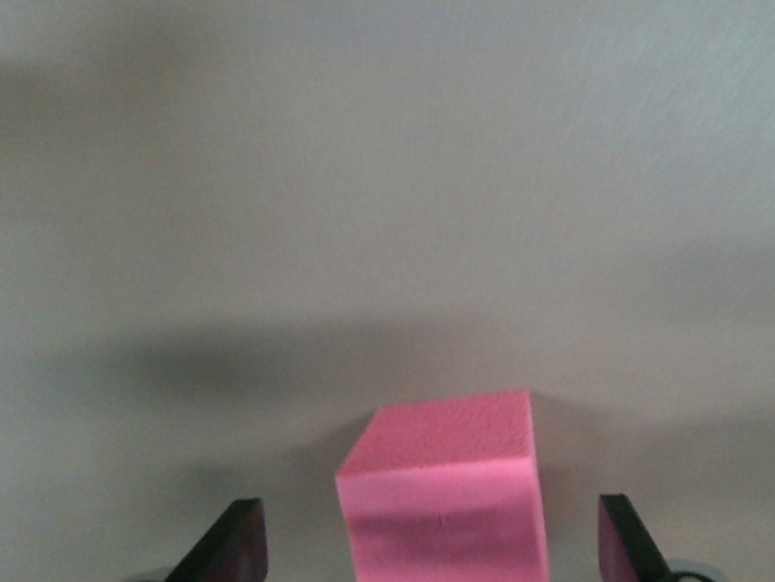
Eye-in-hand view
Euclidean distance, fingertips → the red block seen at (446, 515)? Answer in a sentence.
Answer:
Right now, the red block seen at (446, 515) is 0.007 m from the gripper tips.
